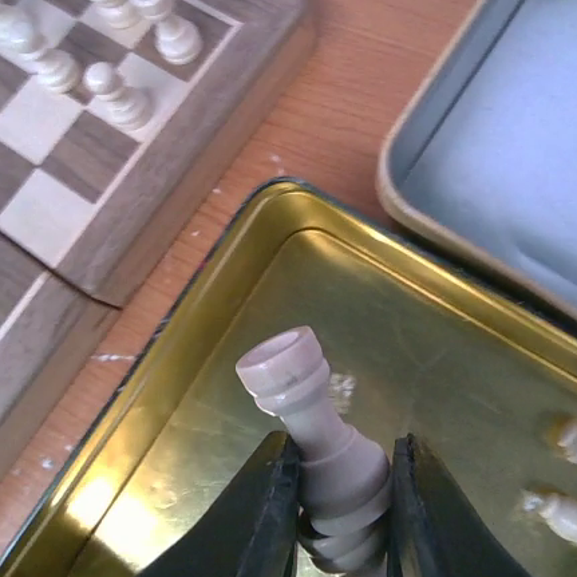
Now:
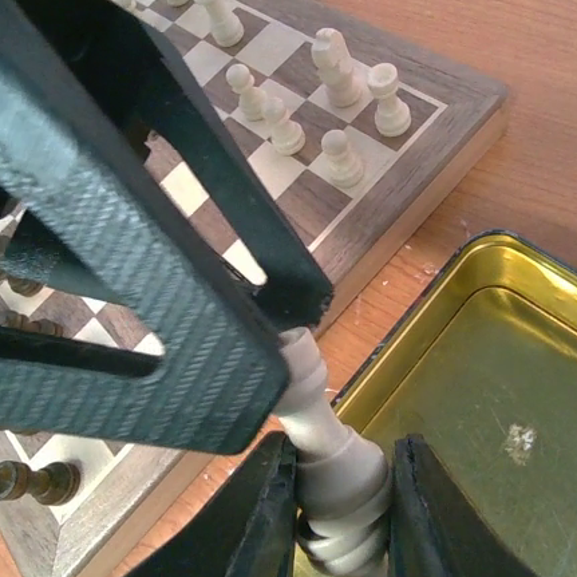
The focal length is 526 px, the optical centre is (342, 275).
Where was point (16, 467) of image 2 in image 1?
out of view
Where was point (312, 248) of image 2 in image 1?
[99, 206]
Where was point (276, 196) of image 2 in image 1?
[51, 145]
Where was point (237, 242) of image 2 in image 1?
[10, 206]
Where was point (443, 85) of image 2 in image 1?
out of view
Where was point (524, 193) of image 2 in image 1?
[336, 121]
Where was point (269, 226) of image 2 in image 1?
moved
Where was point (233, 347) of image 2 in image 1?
moved
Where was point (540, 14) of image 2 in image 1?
out of view
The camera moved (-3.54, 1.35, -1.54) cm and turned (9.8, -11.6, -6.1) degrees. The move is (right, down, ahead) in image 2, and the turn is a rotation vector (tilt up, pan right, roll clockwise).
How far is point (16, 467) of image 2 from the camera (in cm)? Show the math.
Match in image 1: out of view, so can't triangulate
Estimated depth: about 19.1 cm
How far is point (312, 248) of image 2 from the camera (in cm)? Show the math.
Match in image 1: (99, 206)
Lens distortion: small
With the camera's turn undone = (99, 206) rotated by (-9.8, 11.6, 6.1) degrees = (224, 280)
Shift in x = 224 - 312 = -88 px
Pixels from centre = 224 - 342 = -118 px
Depth = (focal length * move right - pixels from centre * move ahead) / shift = (526 * (-3.54) - (-118) * (-1.54)) / (-88) = (-1862.04 - 181.72) / (-88) = -2043.76 / (-88) = 23.2 cm
